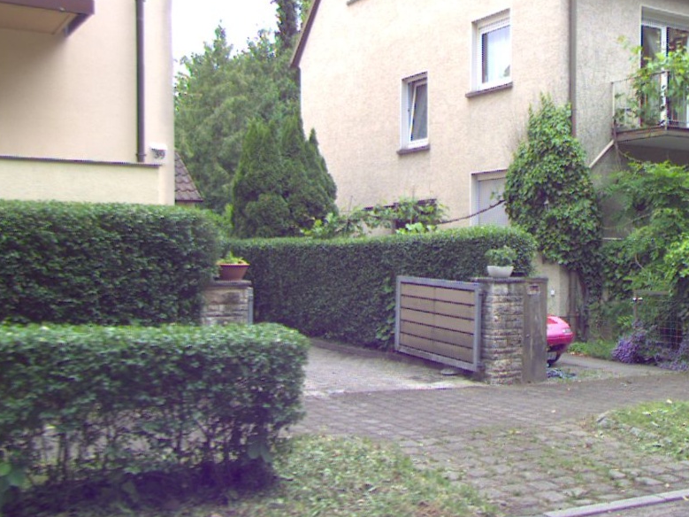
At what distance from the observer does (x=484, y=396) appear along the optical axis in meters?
9.18

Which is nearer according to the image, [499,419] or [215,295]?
[499,419]

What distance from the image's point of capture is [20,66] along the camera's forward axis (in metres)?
10.6

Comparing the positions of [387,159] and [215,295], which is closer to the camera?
[215,295]

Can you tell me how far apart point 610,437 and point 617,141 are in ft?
32.1

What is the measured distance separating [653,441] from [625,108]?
9719 millimetres

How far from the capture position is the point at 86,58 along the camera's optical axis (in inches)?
431

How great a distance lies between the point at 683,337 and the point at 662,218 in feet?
6.78

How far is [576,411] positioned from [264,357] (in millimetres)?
4176

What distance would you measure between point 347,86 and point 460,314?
11.6 metres

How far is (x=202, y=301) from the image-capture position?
28.6 feet

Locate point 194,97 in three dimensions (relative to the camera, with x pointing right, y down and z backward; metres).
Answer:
(-5.23, -5.41, -30.86)

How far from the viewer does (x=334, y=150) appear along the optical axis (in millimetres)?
21881

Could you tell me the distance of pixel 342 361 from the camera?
11414 mm

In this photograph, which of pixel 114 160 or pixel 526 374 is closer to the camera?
pixel 114 160

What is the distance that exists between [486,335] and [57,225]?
204 inches

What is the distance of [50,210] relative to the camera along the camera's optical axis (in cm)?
780

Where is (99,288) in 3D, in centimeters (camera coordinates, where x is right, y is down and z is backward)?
(-224, 26, -811)

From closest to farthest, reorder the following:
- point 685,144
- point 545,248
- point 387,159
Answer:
point 545,248
point 685,144
point 387,159

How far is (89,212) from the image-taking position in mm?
8020

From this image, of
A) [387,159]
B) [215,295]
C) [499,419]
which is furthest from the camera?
[387,159]

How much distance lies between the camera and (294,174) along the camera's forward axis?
59.1ft

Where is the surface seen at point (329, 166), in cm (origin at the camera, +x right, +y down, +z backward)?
(-36, -222, -2205)
